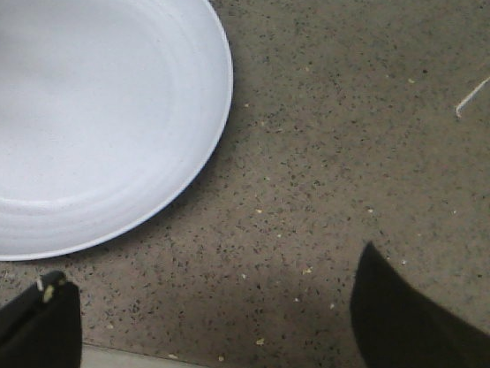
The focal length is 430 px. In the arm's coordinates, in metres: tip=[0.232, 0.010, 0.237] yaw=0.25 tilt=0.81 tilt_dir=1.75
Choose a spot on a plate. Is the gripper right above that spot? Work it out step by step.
Plate: at (58, 111)
Where the gripper would land: (198, 343)
Gap right in the image ≈ -0.087 m
Gap up in the image ≈ 0.136 m
Image right, in the arm's axes = (cos(yaw), sin(yaw)) = (cos(0.25), sin(0.25)) = (0.969, 0.247)
Image up, in the arm's axes = (-sin(yaw), cos(yaw)) = (-0.247, 0.969)
Move = gap right · image right + gap up · image up = -0.087 · (0.969, 0.247) + 0.136 · (-0.247, 0.969) = (-0.118, 0.110) m
Goal = tip + move = (0.232, 0.010) + (-0.118, 0.110) = (0.114, 0.120) m
Length of the move = √((-0.118)² + 0.110²) = 0.161 m
Lined up (within 0.02 m)? 0.161 ≥ 0.02, so no
